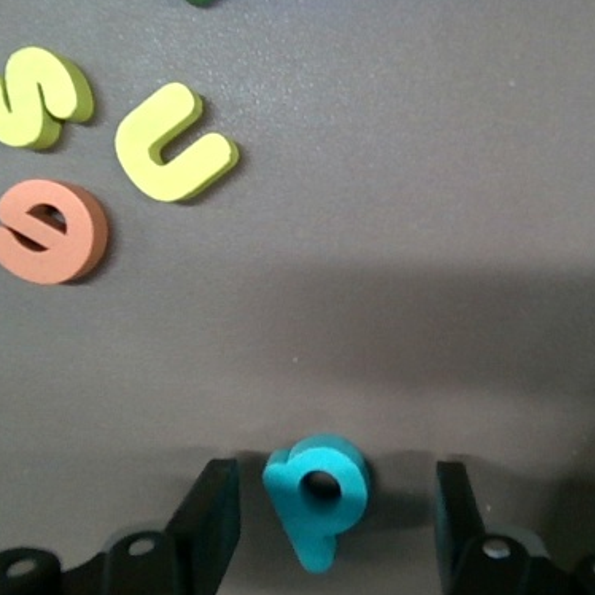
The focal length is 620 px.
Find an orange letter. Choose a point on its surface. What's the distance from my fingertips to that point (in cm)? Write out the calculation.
Where the fingertips would meet: at (340, 495), depth ≈ 16.4 cm
Orange letter: at (43, 248), depth ≈ 15.2 cm
Ahead = object depth − fingertip depth = 15.2 − 16.4 = -1.2 cm
Right of the fingertips ≈ -7.3 cm
Down from the fingertips ≈ -6.5 cm
Distance = √(ahead² + right² + down²) = √((-1.2)² + (-7.3)² + (-6.5)²) = 9.8 cm
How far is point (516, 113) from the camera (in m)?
0.150
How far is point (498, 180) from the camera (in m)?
0.152
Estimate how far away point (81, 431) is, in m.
0.161
